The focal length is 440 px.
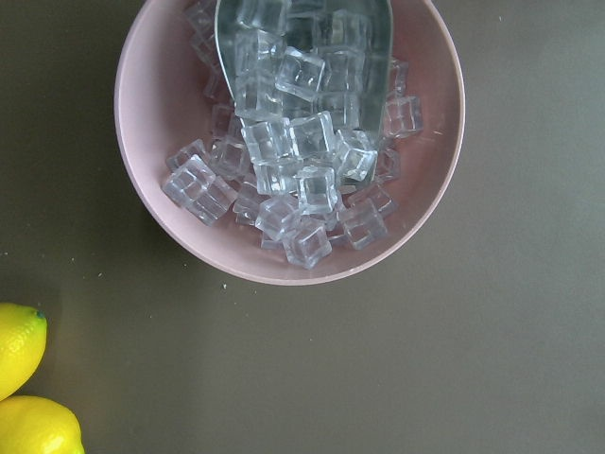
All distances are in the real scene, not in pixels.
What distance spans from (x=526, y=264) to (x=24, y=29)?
1.439 feet

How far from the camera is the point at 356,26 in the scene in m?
0.25

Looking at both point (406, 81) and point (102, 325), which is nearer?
point (406, 81)

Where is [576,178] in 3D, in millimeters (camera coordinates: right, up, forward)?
(227, 39, 363)

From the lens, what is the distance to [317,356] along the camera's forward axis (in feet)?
1.20

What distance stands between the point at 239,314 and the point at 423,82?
22.4 cm

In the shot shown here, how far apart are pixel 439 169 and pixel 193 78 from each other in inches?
7.02

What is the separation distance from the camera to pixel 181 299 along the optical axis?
13.97 inches

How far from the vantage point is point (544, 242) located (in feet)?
1.21

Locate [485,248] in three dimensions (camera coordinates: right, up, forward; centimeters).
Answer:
(15.2, -1.9, 36.5)

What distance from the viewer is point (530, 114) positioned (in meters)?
0.35

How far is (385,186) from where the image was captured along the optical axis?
31.6cm

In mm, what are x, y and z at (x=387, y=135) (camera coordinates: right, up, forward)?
(57, 62, 300)

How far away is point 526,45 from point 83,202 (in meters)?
0.37

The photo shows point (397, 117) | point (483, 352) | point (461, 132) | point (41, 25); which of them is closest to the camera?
point (461, 132)

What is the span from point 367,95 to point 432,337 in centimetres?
21.6

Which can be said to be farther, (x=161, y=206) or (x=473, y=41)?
(x=473, y=41)

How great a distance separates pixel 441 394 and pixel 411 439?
1.86 inches

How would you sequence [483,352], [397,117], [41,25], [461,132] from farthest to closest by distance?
[483,352]
[41,25]
[397,117]
[461,132]

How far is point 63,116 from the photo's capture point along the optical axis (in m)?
0.34

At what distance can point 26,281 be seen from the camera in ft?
1.13

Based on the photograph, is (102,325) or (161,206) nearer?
(161,206)

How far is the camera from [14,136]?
1.097ft
